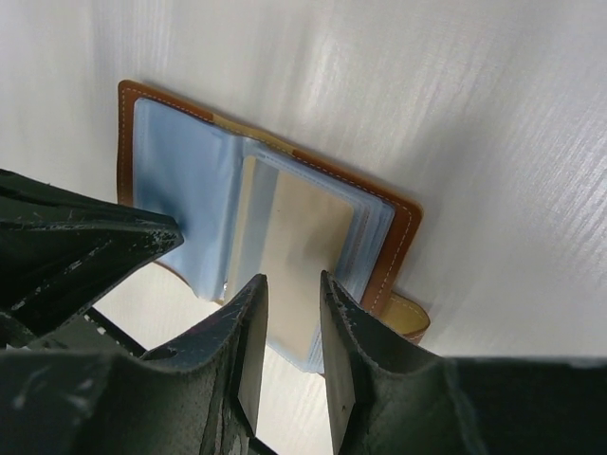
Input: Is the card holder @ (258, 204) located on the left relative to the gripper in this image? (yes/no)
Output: yes
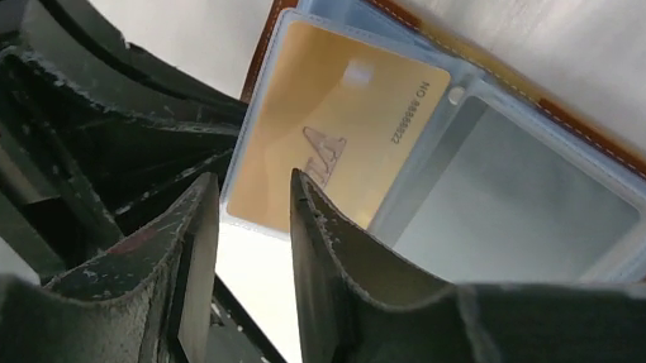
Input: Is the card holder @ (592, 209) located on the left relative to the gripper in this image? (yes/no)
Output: no
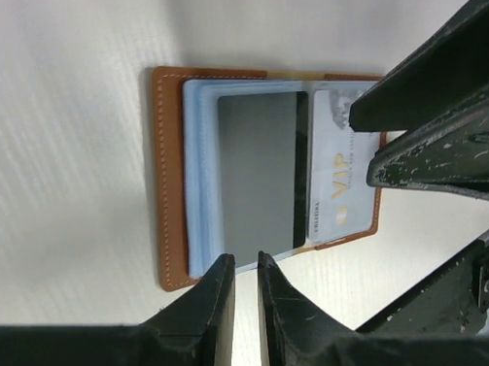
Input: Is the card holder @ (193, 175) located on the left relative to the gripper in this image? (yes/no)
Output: yes
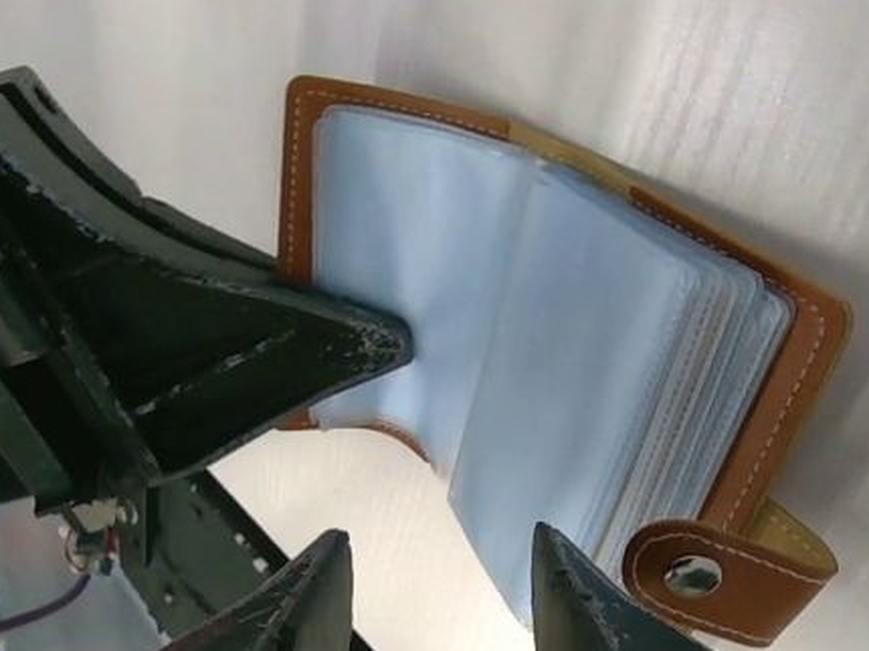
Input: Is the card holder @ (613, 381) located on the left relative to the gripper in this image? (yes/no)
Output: no
